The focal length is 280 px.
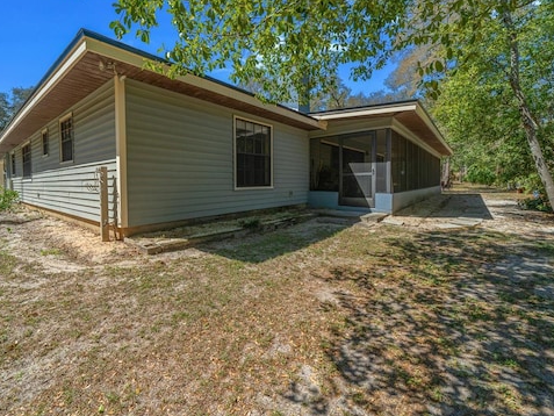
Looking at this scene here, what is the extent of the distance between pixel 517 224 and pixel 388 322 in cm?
656

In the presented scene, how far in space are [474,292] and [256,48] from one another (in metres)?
3.75

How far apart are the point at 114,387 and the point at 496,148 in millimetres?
14429

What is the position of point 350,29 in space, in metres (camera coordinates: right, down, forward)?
(0.92, -2.33, 3.73)

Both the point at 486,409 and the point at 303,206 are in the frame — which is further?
the point at 303,206

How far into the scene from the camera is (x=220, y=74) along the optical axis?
5.50 metres

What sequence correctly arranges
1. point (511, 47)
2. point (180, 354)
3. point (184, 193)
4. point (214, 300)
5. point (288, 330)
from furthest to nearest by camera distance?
1. point (511, 47)
2. point (184, 193)
3. point (214, 300)
4. point (288, 330)
5. point (180, 354)

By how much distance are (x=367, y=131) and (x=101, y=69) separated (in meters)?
6.73

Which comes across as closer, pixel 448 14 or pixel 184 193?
pixel 448 14

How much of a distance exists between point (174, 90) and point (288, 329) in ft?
15.2

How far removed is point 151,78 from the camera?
4.44 meters

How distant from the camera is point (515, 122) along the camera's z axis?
8000mm

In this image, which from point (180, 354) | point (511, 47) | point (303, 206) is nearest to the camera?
point (180, 354)

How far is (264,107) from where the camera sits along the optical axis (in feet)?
21.2

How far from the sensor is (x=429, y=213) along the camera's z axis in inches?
365

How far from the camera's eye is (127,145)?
4.40 meters

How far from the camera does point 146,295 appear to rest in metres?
2.73

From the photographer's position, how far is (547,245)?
5.27 m

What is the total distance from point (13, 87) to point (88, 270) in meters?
46.7

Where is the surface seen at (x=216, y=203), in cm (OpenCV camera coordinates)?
(-139, -10, 620)

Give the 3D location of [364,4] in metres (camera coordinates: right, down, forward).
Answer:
(0.88, -2.12, 2.98)

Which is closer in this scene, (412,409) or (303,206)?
(412,409)

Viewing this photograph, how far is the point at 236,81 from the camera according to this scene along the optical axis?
3937mm
